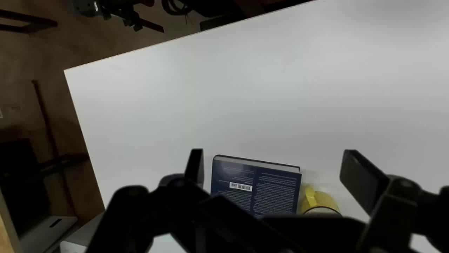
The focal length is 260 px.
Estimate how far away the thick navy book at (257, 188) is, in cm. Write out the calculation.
Real size ≈ 20.6 cm
Endpoints: (211, 182), (298, 195)
Size in the image = sqrt((298 - 211)^2 + (195 - 182)^2) = 88 px
Distance from the camera = focal length * real size / size in the image = 260 * 20.6 / 88 = 60.9 cm
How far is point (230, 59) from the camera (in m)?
0.595
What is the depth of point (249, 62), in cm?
58.5
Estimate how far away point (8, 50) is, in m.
2.104
